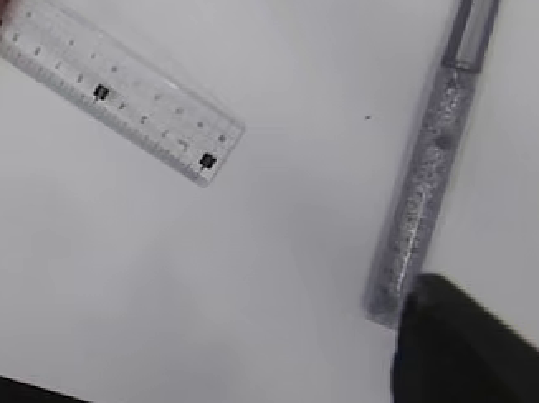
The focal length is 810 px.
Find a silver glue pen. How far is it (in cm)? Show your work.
Position in the image: (409, 228)
Opposite edges: (414, 144), (455, 158)
Apparent size = √((455 - 414)² + (158 - 144)²) = 43 px
Actual size ≈ 1.5 cm
Depth = focal length · actual size / apparent size = 810 · 1.5 / 43 = 28.3 cm
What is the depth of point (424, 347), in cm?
10.6
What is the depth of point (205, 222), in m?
0.32
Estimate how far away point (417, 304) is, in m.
0.11
